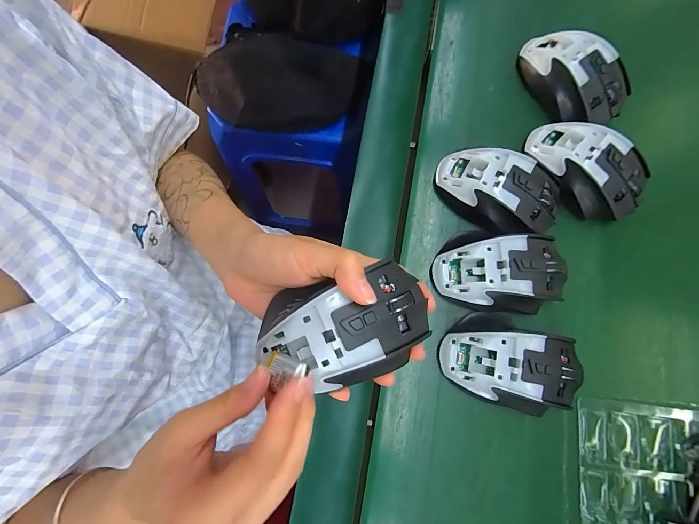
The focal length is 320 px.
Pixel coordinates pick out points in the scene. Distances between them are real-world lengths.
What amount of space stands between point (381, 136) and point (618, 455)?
1.169ft

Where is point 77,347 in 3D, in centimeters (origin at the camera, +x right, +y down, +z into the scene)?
(-18.5, 5.8, 21.9)

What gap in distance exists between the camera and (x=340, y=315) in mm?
191

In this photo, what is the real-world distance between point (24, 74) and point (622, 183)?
45.3 centimetres

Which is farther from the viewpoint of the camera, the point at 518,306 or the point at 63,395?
the point at 518,306

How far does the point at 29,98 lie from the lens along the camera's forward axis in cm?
18.7

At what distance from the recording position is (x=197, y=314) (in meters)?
0.314

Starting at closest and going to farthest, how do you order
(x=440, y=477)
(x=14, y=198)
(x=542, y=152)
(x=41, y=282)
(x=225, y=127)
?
(x=14, y=198) → (x=41, y=282) → (x=440, y=477) → (x=542, y=152) → (x=225, y=127)

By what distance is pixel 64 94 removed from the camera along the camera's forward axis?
7.97 inches

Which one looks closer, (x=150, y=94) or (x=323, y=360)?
(x=323, y=360)

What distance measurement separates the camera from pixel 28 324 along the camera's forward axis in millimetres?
203

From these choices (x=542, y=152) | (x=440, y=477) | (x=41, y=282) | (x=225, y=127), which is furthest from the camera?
(x=225, y=127)

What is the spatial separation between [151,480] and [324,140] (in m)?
0.518

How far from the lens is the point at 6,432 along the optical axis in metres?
0.181

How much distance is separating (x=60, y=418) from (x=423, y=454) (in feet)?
0.873

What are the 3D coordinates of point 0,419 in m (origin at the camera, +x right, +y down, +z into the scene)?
(-0.195, 0.088, 0.181)

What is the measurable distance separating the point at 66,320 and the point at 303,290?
0.155 meters

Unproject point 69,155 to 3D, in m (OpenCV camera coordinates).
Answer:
(-0.179, -0.068, 0.206)

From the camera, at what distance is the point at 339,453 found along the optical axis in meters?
0.275

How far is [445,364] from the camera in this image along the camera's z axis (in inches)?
11.12

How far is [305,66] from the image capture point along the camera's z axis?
50.9 centimetres

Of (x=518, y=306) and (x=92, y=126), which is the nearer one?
(x=92, y=126)

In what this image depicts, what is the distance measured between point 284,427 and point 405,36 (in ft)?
1.246
